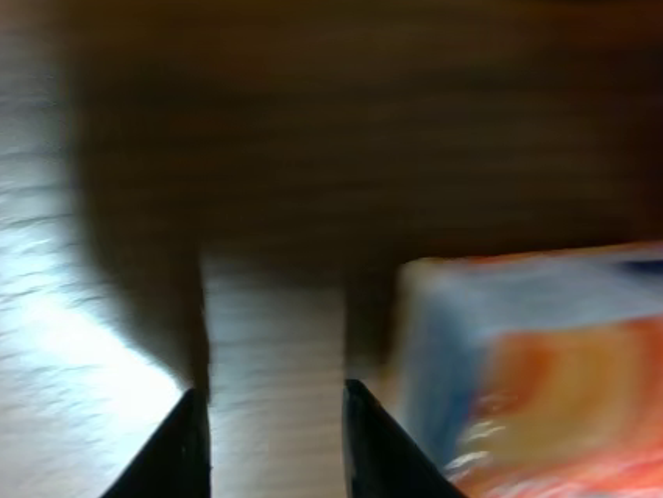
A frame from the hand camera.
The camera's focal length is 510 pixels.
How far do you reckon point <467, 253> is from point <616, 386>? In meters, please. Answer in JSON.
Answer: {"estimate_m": 0.031}
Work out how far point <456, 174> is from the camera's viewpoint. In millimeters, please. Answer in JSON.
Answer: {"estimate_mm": 89}
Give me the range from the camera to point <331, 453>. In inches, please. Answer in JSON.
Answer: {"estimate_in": 4.4}
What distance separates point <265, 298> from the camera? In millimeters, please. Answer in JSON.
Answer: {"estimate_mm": 91}
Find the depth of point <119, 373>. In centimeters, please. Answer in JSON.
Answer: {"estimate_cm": 9.0}
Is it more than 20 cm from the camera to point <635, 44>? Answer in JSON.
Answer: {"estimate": false}
